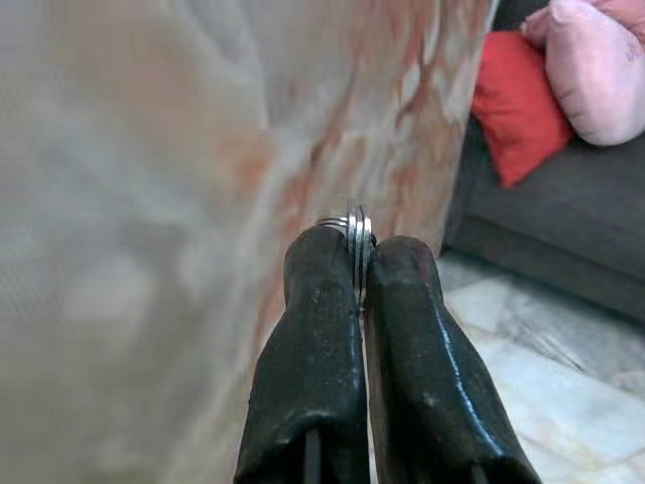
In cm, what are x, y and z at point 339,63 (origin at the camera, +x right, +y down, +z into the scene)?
(0.6, -7.3, 16.2)

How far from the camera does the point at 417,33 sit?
0.214 m

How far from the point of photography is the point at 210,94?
11.3 cm

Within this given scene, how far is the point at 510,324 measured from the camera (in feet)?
3.610

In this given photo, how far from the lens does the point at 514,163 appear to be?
97.4 centimetres

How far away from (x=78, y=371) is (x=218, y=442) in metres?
0.094

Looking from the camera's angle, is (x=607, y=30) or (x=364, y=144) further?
(x=607, y=30)

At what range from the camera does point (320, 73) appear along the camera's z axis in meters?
0.154

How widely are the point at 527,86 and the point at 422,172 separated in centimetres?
81.0

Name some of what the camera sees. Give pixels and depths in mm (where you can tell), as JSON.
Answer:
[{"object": "marble board", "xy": [151, 172], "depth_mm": 105}, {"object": "key ring", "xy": [357, 229]}, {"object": "red cushion", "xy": [520, 101], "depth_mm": 931}]

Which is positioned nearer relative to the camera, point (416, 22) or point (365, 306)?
point (365, 306)

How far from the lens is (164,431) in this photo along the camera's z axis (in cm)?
14.5

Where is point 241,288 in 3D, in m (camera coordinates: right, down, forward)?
(-0.032, 0.017, 0.157)

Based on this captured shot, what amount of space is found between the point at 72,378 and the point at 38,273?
3.3 centimetres

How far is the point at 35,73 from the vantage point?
0.076m

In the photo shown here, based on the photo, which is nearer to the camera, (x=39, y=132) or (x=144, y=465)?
(x=39, y=132)

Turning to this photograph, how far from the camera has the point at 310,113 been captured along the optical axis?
157mm

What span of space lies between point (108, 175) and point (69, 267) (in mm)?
23
